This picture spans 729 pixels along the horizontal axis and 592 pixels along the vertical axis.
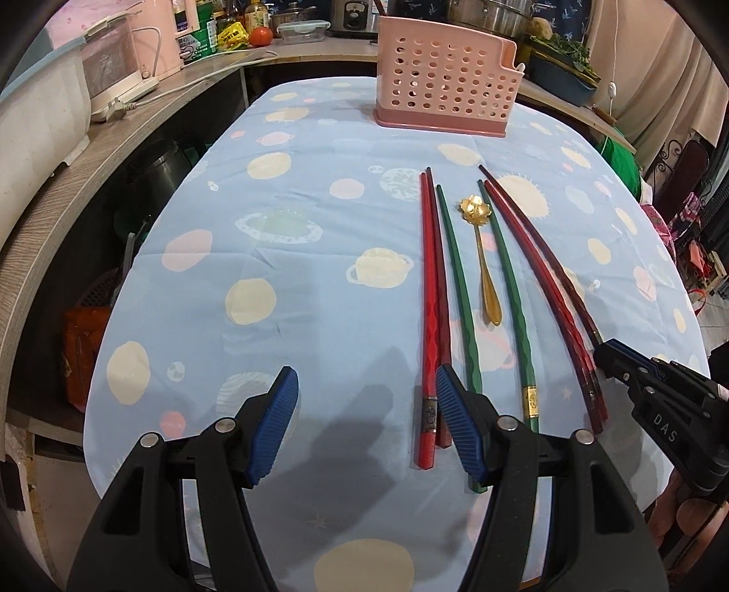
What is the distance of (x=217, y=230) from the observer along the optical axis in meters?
0.203

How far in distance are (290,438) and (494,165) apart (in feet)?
1.046

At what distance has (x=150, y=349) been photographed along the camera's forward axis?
0.148 metres

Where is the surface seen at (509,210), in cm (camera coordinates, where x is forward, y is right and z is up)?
(22.3, 13.1, 7.7)

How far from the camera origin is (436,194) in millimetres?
233

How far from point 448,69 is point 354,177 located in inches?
7.32

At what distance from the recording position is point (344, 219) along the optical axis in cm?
21.1

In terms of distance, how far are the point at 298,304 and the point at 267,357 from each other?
0.038 m

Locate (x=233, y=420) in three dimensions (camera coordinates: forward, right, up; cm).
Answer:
(7.5, -4.1, -3.9)

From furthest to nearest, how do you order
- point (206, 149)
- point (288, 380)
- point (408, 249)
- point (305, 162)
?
point (206, 149) → point (305, 162) → point (408, 249) → point (288, 380)

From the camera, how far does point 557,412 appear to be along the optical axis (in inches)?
5.39

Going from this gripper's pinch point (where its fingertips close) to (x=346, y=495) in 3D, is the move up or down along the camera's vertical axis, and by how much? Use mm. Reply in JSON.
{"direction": "down", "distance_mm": 68}

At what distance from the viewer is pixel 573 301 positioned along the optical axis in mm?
179

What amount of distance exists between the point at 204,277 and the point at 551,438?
0.714 ft

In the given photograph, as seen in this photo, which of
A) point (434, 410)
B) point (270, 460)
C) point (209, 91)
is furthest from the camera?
point (209, 91)

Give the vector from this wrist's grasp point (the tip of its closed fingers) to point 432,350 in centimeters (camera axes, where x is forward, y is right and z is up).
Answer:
(2.5, 3.9, 0.3)

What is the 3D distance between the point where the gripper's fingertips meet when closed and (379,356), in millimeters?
28

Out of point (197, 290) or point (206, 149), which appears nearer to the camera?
point (197, 290)

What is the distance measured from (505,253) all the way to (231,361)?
207 mm

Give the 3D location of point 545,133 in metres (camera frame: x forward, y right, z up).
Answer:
(0.355, 0.315, 0.284)

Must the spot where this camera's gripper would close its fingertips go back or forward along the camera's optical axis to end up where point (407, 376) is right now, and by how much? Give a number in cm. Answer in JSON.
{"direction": "forward", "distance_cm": 2.1}

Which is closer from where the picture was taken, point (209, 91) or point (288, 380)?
point (288, 380)

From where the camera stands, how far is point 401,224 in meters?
0.211

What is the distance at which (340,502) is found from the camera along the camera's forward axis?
0.375ft

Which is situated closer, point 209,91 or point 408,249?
point 408,249

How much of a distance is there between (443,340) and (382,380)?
4.3 cm

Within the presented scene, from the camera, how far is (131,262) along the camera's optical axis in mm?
374
